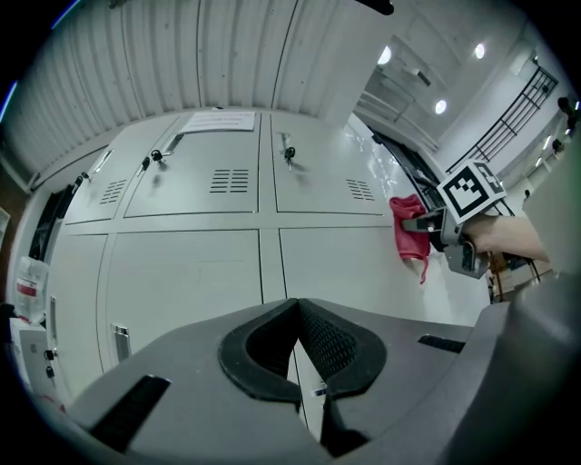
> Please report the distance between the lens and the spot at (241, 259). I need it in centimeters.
The spot at (241, 259) lies at roughly 18 cm from the camera.
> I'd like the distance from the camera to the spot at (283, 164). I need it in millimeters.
The estimated depth of the spot at (283, 164) from the camera is 282 mm.
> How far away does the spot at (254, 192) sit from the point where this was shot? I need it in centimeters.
Along the camera's viewing axis, the spot at (254, 192) is 23 cm out.
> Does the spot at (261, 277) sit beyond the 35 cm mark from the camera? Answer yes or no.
no
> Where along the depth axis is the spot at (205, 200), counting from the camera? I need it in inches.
From the lens, the spot at (205, 200) is about 8 in away.
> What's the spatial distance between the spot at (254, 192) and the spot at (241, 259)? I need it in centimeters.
Taking depth into account, the spot at (254, 192) and the spot at (241, 259) are 12 cm apart.
